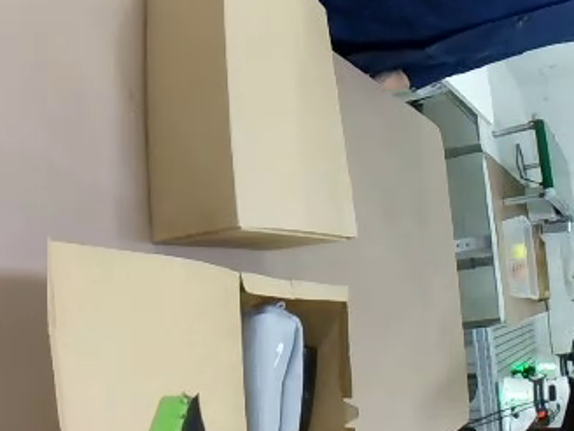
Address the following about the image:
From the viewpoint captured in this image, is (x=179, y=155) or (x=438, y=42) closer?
(x=179, y=155)

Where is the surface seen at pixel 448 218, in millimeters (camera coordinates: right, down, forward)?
(310, 4, 1192)

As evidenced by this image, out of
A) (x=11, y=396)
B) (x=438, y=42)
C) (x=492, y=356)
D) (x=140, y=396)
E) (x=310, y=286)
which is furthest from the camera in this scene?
(x=492, y=356)

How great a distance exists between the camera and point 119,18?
0.498 meters

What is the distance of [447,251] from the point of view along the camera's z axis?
1.170m

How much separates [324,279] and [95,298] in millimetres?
453

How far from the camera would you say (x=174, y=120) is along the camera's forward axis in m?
0.492

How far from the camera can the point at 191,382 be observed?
0.372m

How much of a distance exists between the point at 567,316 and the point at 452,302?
234.3cm

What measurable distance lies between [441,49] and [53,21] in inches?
24.34

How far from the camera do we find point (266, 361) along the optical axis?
0.474 m

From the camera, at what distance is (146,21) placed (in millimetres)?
524

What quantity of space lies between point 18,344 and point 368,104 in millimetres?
668

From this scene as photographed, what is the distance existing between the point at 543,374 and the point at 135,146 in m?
2.122

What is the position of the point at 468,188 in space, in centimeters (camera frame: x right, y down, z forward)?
(70.0, -10.8, 239.3)

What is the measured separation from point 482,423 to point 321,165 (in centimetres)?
168.9

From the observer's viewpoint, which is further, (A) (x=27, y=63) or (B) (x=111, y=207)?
(B) (x=111, y=207)

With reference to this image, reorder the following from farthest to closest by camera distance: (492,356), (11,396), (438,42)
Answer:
(492,356) > (438,42) > (11,396)

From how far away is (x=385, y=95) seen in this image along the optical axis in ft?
3.273

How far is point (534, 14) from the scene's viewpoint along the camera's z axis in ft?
2.641

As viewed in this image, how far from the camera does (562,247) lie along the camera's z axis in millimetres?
3219

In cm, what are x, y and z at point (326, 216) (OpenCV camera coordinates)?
(3.4, 0.1, 55.5)
